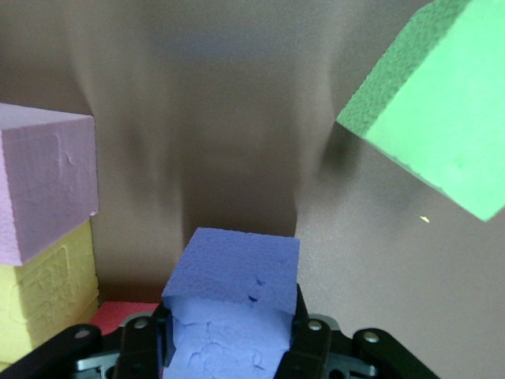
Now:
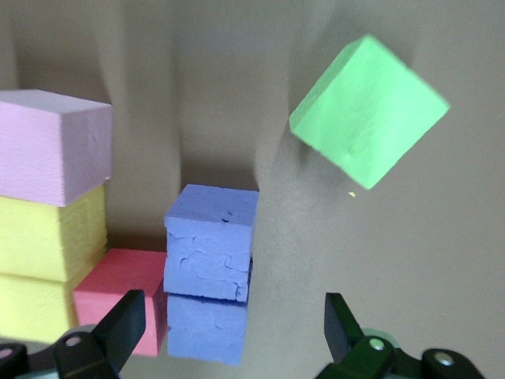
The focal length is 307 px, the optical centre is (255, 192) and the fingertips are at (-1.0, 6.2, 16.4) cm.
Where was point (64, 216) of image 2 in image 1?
[26, 276]
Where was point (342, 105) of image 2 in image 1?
[449, 85]
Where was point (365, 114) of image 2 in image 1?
[486, 102]
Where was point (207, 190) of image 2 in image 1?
[226, 237]
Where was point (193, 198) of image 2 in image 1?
[206, 253]
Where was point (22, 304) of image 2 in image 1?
out of view
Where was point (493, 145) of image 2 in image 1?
out of view
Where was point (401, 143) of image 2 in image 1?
out of view
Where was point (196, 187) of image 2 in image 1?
[210, 232]
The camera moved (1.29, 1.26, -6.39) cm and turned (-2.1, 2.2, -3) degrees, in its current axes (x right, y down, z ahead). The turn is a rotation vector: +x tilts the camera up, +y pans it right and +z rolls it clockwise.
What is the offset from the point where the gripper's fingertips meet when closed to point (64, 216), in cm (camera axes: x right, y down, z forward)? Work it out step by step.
Same point in image 1: (26, 276)
Lens distortion: small
Without the rotation = (26, 276) rotated by (2.1, -2.2, 3) degrees = (5, 254)
Parallax in x = 5 - 64 = -59 px
Pixels from centre = 5 - 255 = -250 px
Depth = (focal length * move right - pixels from centre * move ahead) / parallax = (307 * 1.29 - (-250) * (-6.39)) / (-59) = (396.03 - 1597.5) / (-59) = -1201.47 / (-59) = 20.4 cm
Right of the camera ~ -12.9 cm
Down from the camera ~ 1.6 cm
From the fingertips = (right, down, depth) - fingertips = (-12.9, 1.6, 20.4) - (-1.0, 6.2, 16.4) = (-11.9, -4.6, 4.0) cm
Between the fingers? no
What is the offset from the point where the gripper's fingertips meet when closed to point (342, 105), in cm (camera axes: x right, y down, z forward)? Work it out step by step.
Same point in image 1: (449, 85)
Lens distortion: small
Without the rotation = (449, 85) rotated by (2.1, -2.2, 3) degrees = (441, 85)
Parallax in x = 441 - 342 = 99 px
Pixels from centre = 441 - 255 = 186 px
Depth = (focal length * move right - pixels from centre * move ahead) / parallax = (307 * 1.29 - 186 * (-6.39)) / 99 = (396.03 - (-1188.54)) / 99 = 1584.57 / 99 = 16.0 cm
Right of the camera = (x - centre x) * depth / focal length = (342 - 255) * 16.0 / 307 = 4.5 cm
Down from the camera = (y - centre y) * depth / focal length = (105 - 192) * 16.0 / 307 = -4.5 cm
From the fingertips = (right, down, depth) - fingertips = (4.5, -4.5, 16.0) - (-1.0, 6.2, 16.4) = (5.5, -10.7, -0.4) cm
Between the fingers? no
